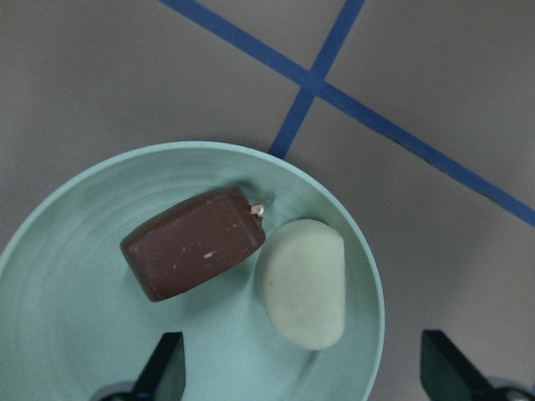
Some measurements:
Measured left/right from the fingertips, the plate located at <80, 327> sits 11.2 centimeters left.
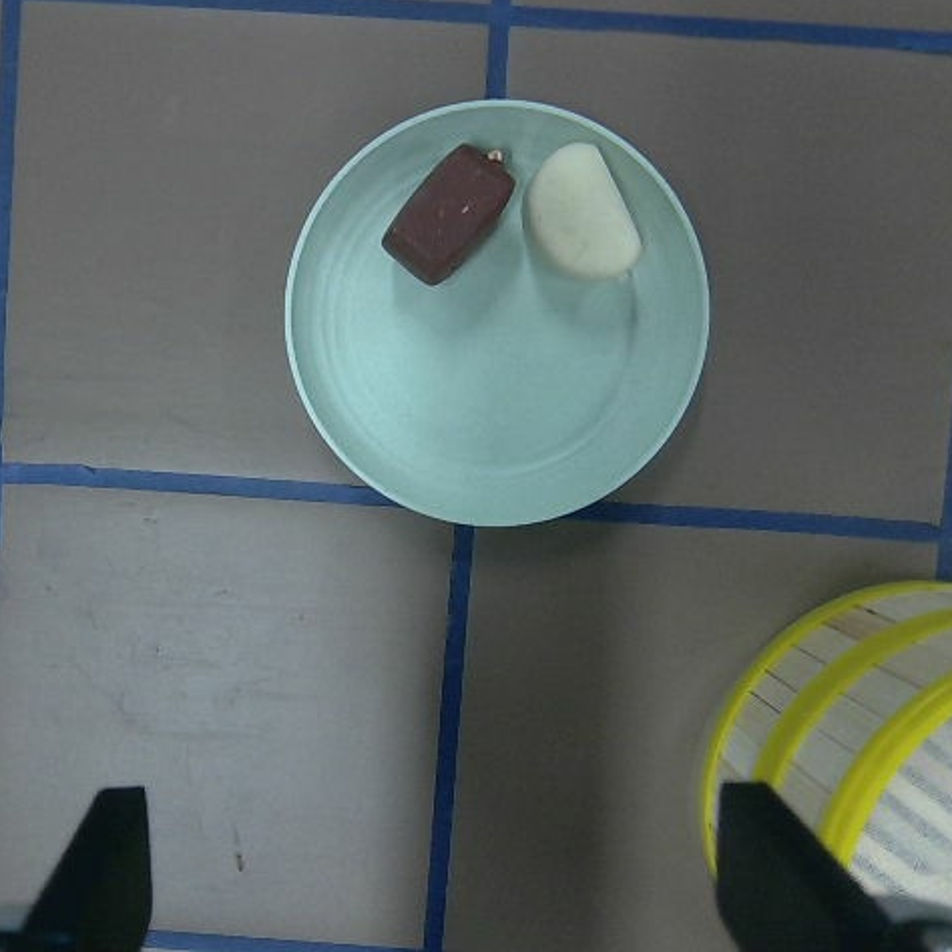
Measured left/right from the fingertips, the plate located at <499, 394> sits 6.0 centimeters right.
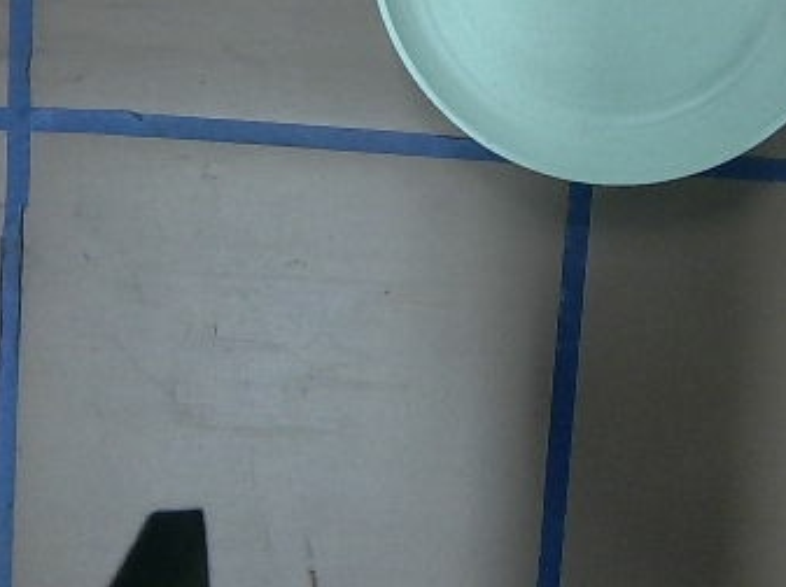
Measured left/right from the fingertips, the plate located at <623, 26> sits 6.1 centimeters right.
